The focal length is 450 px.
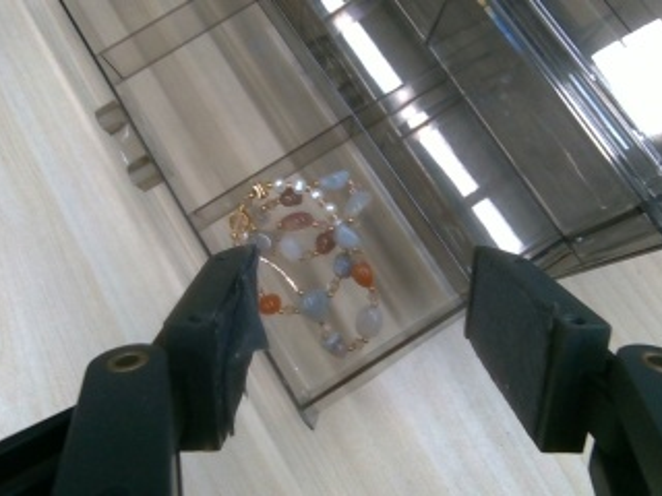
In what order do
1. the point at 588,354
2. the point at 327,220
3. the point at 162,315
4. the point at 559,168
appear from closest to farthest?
the point at 588,354 < the point at 559,168 < the point at 327,220 < the point at 162,315

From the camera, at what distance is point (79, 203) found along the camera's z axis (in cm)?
19.1

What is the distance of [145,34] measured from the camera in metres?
0.212

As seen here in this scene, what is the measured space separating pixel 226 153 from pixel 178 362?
14.8 cm

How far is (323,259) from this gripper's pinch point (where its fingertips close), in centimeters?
4.5

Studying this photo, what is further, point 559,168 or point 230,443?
point 230,443

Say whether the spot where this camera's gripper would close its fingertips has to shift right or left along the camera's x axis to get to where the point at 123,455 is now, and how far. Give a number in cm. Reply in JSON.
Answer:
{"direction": "left", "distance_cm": 2.9}

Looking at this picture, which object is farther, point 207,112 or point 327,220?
point 207,112

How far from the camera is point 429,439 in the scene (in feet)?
0.592

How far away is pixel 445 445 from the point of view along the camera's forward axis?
181mm

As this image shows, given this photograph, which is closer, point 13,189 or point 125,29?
point 13,189

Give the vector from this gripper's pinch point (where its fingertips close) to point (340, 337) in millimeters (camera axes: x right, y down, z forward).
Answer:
(-3, 24, 41)

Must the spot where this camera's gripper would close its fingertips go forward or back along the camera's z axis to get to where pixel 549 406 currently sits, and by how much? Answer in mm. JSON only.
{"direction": "back", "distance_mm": 40}

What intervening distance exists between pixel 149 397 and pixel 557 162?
0.357 ft

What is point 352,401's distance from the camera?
0.181 metres

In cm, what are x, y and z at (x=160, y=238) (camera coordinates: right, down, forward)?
(-7.3, -0.4, 19.0)

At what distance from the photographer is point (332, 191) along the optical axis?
16.0 centimetres

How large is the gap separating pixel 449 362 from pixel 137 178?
0.463ft

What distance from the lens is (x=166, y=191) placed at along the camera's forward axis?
195 mm

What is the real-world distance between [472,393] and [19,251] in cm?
19.7

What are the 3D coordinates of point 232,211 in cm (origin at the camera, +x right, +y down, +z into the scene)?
(-3.4, -1.2, 15.4)

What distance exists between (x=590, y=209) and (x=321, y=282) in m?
0.083

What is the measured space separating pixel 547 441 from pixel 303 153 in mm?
158

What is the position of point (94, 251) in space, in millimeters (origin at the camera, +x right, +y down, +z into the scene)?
(-100, 1, 186)

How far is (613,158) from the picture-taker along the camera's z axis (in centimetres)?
10.2

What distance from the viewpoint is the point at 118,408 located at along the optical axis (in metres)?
0.056

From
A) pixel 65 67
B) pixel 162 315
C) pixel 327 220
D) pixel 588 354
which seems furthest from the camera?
pixel 65 67
